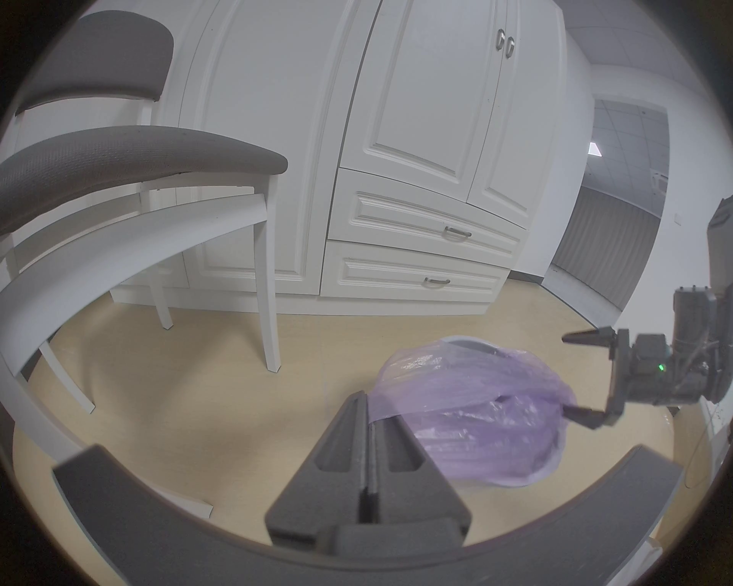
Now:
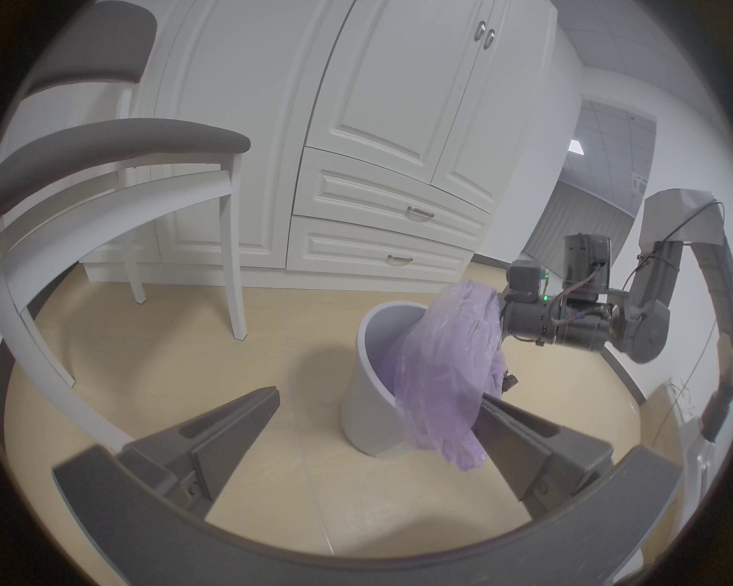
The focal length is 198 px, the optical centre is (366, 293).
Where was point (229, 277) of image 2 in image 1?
[263, 306]
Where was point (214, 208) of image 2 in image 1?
[248, 233]
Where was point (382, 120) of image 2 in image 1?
[416, 138]
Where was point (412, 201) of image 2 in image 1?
[449, 221]
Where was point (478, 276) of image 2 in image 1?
[510, 291]
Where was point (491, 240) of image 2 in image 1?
[521, 255]
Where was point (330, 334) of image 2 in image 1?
[368, 364]
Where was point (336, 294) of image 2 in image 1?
[372, 320]
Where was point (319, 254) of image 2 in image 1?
[355, 279]
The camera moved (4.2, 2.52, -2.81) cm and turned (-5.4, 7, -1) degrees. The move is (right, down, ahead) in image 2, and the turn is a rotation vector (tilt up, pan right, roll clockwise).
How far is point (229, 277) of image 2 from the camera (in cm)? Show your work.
Same point in image 1: (263, 306)
Lens distortion: too large to triangulate
Depth by eye ≈ 34.3 cm
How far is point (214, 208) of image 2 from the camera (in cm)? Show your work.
Same point in image 1: (248, 233)
Lens distortion: too large to triangulate
Depth by eye ≈ 41.5 cm
